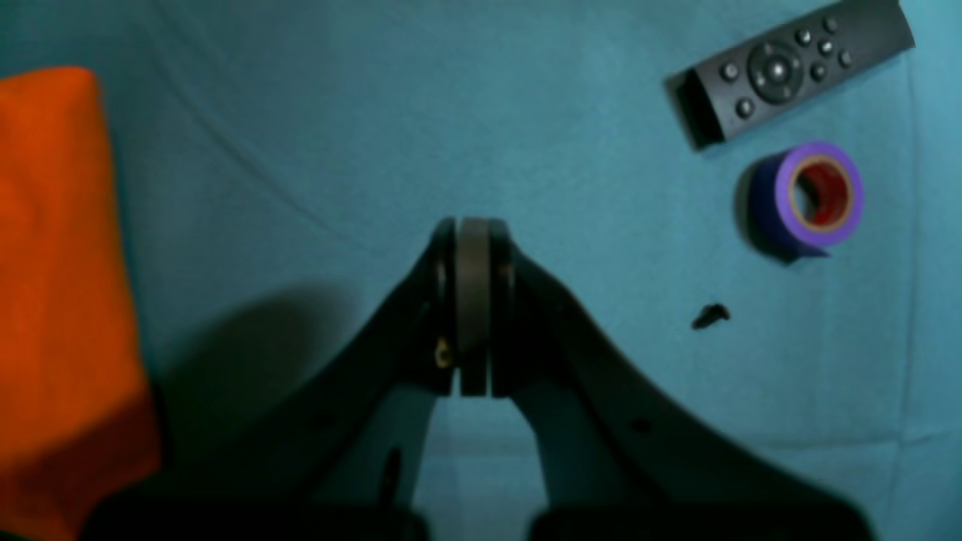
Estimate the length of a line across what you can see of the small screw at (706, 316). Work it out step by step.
Actual span ≈ 1.8 cm
Endpoints: (692, 321), (727, 309)
Span in pixels = sqrt((727 - 692)^2 + (321 - 309)^2) = 37 px
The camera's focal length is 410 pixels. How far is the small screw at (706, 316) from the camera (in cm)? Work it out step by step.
Distance = focal length * actual span / span in pixels = 410 * 1.8 / 37 = 19.9 cm
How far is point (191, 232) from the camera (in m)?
0.156
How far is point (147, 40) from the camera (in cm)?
15.4
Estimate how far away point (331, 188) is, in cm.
16.7
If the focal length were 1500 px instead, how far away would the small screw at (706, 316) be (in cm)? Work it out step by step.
Distance = focal length * actual span / span in pixels = 1500 * 1.8 / 37 = 73.0 cm
